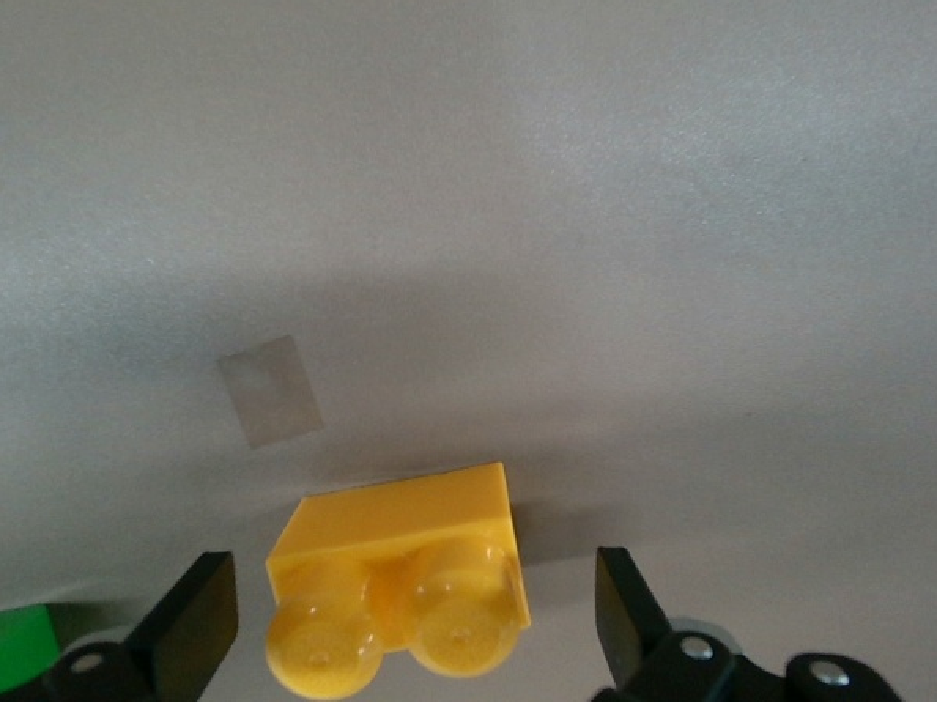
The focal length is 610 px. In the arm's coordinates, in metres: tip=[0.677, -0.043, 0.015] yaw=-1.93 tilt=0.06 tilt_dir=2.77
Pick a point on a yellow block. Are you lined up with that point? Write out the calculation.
Yellow block: pixel (397, 578)
Spot straight below the gripper: (418, 561)
Error right in the image ≈ -0.005 m
Error up in the image ≈ 0.001 m
Image right, in the arm's axes = (cos(yaw), sin(yaw)) = (cos(-1.93), sin(-1.93)) = (-0.352, -0.936)
Image up, in the arm's axes = (-sin(yaw), cos(yaw)) = (0.936, -0.352)
Move = error right × image right + error up × image up = -0.005 × (-0.352, -0.936) + 0.001 × (0.936, -0.352) = (0.003, 0.004) m
New position = tip + move = (0.677, -0.043) + (0.003, 0.004) = (0.680, -0.039) m
Distance to move = √(0.003² + 0.004²) = 0.005 m
Lined up (within 0.02 m)? 0.005 < 0.02, so yes
